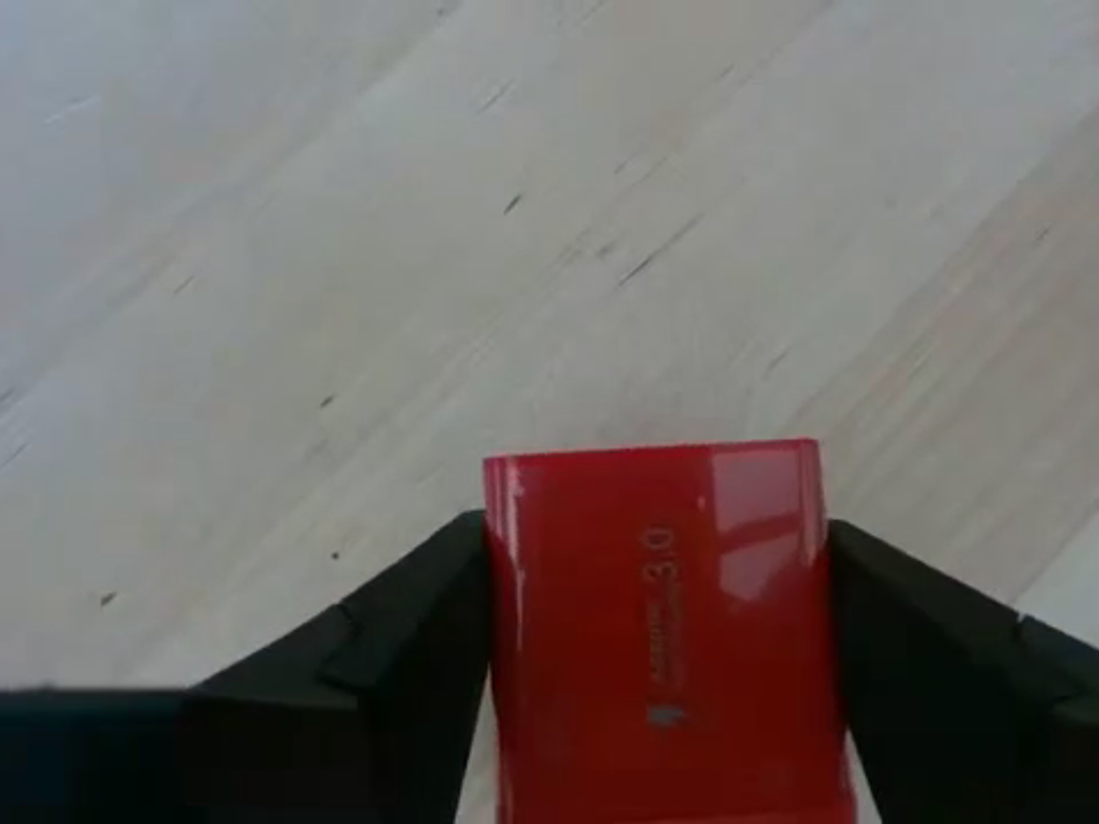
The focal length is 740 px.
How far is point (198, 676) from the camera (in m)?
0.118
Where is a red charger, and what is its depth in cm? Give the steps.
Location: (665, 676)
Edge pixels: (496, 646), (830, 631)
Size in pixels = sqrt((830 - 496)**2 + (646 - 631)**2) = 334 px
Actual size ~ 4.2 cm
Distance from the camera = focal length * actual size / size in pixels = 740 * 4.2 / 334 = 9.3 cm
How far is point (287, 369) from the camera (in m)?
0.125
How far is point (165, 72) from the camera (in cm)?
13.3
